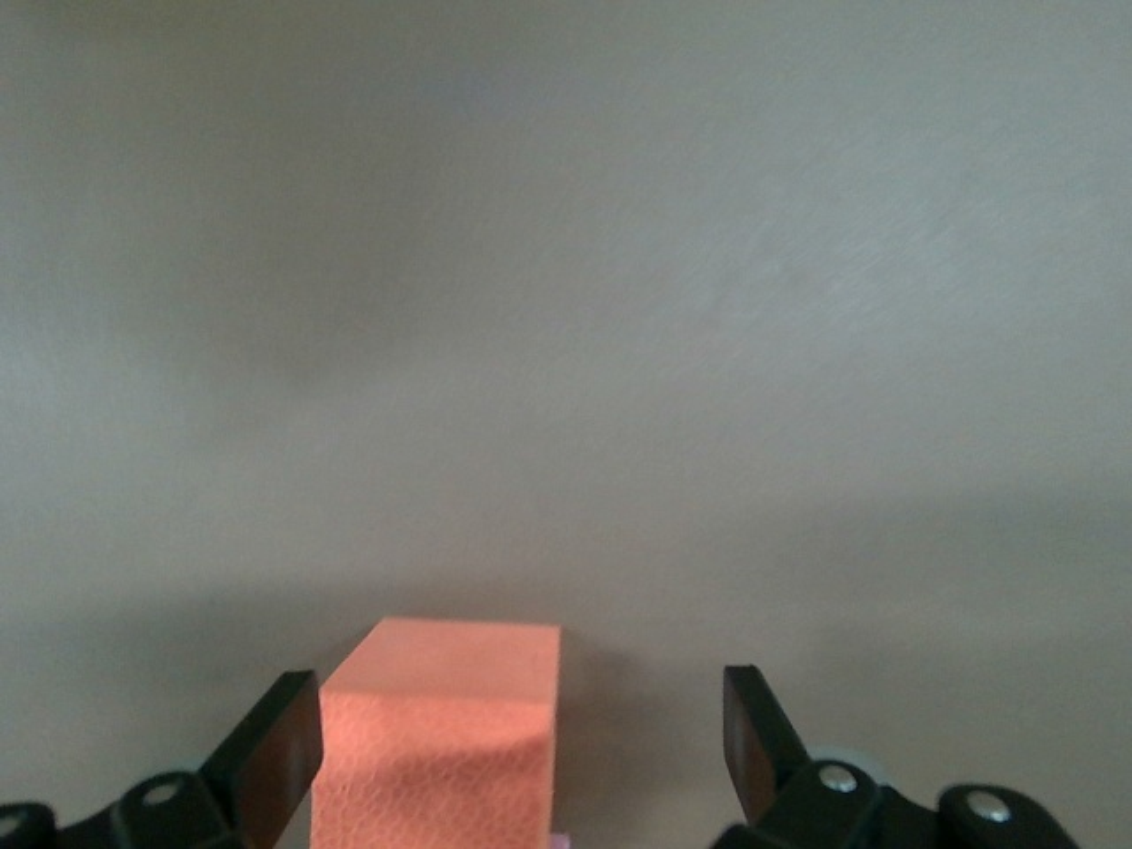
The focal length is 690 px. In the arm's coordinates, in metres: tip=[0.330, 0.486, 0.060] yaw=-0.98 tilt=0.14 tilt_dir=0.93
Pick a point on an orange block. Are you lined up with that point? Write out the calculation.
Orange block: at (437, 708)
Going straight down, the gripper lands at: (544, 611)
Offset right in the picture ≈ -0.022 m
Offset up in the picture ≈ -0.007 m
Picture right, in the arm's axes = (cos(yaw), sin(yaw)) = (cos(-0.98), sin(-0.98)) = (0.557, -0.830)
Picture up, in the arm's axes = (-sin(yaw), cos(yaw)) = (0.830, 0.557)
Move = offset right · picture right + offset up · picture up = -0.022 · (0.557, -0.830) + (-0.007) · (0.830, 0.557) = (-0.018, 0.014) m
Goal = tip + move = (0.330, 0.486) + (-0.018, 0.014) = (0.312, 0.500) m
Length of the move = √((-0.018)² + 0.014²) = 0.023 m
Lined up (within 0.02 m)? 0.023 ≥ 0.02, so no
